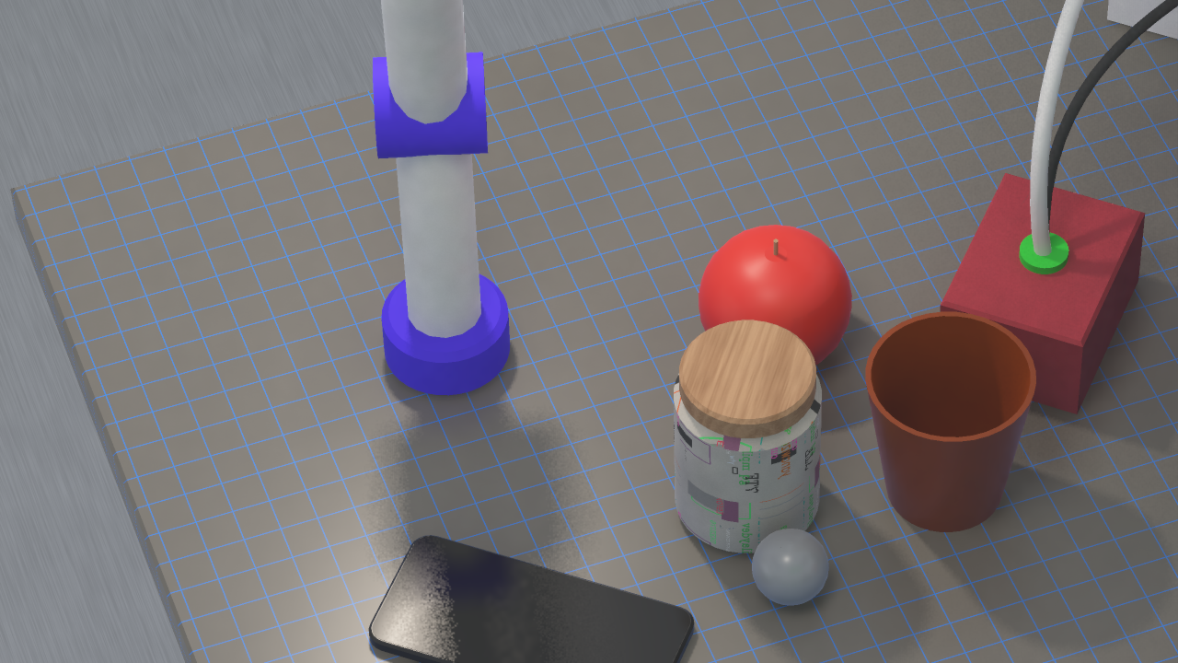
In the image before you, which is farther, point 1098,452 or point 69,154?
point 69,154

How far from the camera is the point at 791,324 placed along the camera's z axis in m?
2.505

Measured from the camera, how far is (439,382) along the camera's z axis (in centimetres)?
254.2

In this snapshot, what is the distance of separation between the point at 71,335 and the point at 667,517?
351 millimetres

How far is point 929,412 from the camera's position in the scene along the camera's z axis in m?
2.506

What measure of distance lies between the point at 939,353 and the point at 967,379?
0.076ft

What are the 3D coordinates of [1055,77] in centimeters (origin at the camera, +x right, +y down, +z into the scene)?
(24.6, -13.4, 248.8)

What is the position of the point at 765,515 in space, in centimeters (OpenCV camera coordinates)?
(9.1, 9.5, 244.9)

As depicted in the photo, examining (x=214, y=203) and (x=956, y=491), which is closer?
(x=956, y=491)

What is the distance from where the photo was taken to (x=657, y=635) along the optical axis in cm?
243.4

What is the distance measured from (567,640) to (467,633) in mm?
52

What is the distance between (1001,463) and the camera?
2446 mm

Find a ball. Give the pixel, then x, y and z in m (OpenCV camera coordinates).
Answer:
(790, 566), at (0.103, 0.121, 2.427)

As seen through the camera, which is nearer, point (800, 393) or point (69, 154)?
point (800, 393)

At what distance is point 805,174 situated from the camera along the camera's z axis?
2655mm

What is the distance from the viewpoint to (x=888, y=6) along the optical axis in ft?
8.991

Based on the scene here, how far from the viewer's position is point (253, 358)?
257.5 cm

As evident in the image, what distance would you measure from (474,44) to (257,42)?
17.9 centimetres

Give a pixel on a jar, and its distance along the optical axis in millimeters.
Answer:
(746, 435), 2403 millimeters
